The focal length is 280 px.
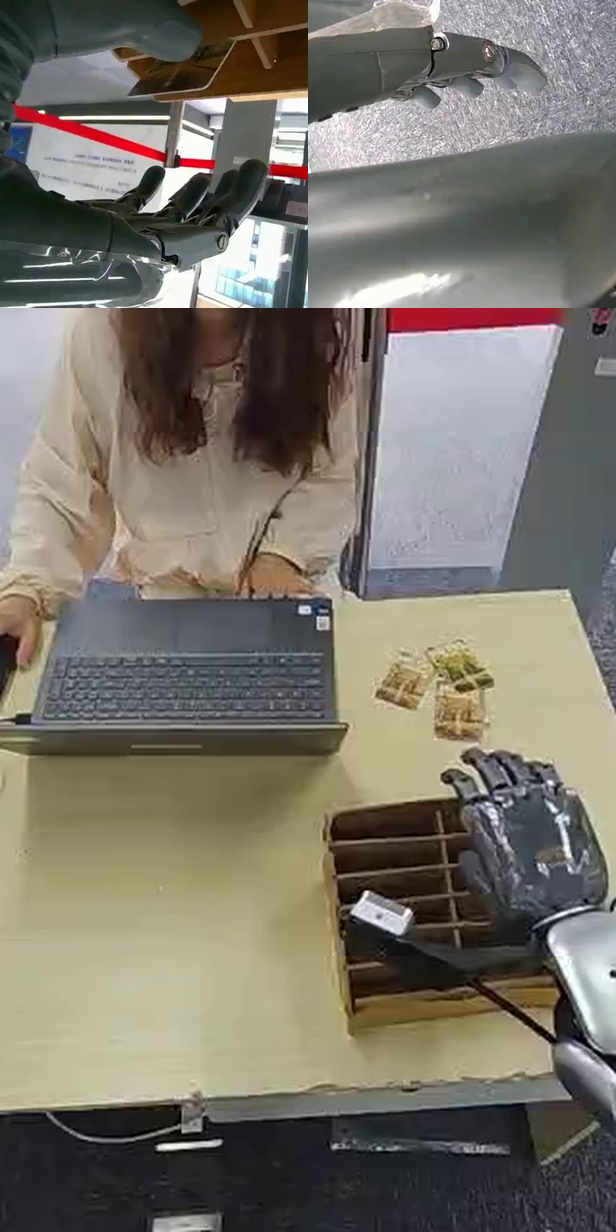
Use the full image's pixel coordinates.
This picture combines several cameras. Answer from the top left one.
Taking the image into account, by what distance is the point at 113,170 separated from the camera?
3.905 meters

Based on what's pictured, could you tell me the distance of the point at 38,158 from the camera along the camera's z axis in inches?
199.00

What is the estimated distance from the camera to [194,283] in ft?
13.125

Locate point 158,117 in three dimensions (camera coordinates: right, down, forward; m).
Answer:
(0.067, -0.459, 3.503)

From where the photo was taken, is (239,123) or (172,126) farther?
(172,126)

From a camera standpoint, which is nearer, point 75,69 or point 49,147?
point 75,69

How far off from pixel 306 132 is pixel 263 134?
2729 millimetres

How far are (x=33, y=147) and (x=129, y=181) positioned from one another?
7.820 ft

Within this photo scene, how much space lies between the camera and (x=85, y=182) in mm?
4218

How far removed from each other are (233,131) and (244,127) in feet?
0.147

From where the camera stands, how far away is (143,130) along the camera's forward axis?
357.8cm

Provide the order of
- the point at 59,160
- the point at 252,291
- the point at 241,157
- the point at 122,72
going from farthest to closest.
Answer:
the point at 59,160
the point at 252,291
the point at 122,72
the point at 241,157

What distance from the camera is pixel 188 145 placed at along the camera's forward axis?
368.7 cm

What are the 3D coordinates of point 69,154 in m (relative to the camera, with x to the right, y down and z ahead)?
(-1.269, 0.017, 4.545)

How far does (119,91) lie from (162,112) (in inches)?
22.77

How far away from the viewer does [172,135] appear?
1.475 metres

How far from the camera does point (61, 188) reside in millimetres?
4557
